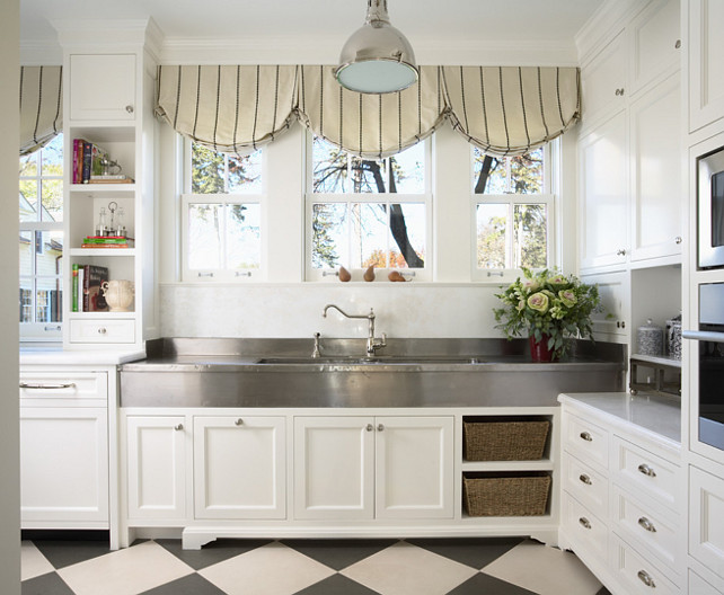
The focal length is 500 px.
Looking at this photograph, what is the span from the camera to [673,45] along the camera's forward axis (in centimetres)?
215

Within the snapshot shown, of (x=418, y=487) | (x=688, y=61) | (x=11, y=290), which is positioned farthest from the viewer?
(x=418, y=487)

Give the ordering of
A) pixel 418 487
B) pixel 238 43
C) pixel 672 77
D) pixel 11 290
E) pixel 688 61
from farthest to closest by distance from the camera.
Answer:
pixel 238 43 > pixel 418 487 > pixel 672 77 > pixel 688 61 > pixel 11 290

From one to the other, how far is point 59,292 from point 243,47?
192cm

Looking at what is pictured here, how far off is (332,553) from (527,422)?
1175 millimetres

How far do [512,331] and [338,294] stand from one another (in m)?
1.07

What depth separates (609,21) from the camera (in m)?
2.66

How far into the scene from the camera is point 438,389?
252 cm

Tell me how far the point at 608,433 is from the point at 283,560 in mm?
1589

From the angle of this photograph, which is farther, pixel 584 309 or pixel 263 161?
pixel 263 161

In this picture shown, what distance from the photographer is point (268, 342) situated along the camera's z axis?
306 cm

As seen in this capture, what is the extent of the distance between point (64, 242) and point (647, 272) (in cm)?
312

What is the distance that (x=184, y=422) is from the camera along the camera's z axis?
8.27 ft

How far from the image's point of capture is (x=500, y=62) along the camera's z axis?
10.1ft

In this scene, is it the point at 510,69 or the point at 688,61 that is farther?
the point at 510,69

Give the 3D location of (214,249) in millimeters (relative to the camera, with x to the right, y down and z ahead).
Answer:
(-931, -303, 3182)

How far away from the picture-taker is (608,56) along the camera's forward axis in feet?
8.90

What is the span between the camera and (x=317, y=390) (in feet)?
8.25

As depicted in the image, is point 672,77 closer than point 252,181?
Yes

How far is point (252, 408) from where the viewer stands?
8.25ft

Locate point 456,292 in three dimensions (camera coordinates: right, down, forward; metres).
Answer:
(0.58, -0.03, 3.08)

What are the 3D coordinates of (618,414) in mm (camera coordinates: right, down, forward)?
(1047, 476, 2051)

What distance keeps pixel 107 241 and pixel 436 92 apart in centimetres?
212
